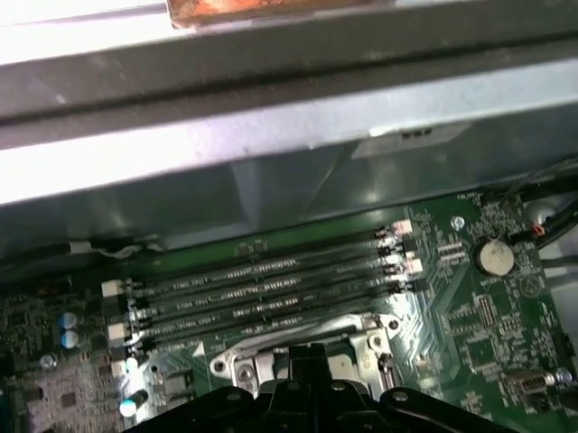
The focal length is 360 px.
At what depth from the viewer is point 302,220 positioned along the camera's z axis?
0.633 feet

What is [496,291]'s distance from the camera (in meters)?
0.201

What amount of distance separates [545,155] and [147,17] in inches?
9.61

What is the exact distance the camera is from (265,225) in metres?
0.183

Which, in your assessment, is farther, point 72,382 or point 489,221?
point 489,221

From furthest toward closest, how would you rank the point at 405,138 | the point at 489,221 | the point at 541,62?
the point at 489,221
the point at 405,138
the point at 541,62

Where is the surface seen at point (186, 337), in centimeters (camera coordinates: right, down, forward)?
(-5.2, 6.0, 18.3)

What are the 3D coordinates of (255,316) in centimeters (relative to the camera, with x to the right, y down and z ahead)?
(-1.7, 5.0, 18.7)

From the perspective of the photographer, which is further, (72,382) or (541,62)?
(72,382)

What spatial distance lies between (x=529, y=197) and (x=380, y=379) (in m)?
0.151

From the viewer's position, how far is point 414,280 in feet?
0.596

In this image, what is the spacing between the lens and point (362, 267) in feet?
0.637

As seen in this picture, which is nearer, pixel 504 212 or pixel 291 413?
pixel 291 413

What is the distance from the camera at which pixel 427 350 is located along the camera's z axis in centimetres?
19.2

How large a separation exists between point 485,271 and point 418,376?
0.068 metres

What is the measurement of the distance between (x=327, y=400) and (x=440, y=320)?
11.5cm

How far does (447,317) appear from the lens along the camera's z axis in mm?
196

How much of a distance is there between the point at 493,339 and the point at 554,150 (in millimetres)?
106

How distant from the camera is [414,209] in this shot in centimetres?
20.5

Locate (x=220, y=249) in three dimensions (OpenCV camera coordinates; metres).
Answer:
(-0.035, 0.016, 0.192)

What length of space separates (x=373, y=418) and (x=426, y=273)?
12.1 centimetres

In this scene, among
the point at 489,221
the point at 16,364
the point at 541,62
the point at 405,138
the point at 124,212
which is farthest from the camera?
the point at 489,221

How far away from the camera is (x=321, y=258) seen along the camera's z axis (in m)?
0.194
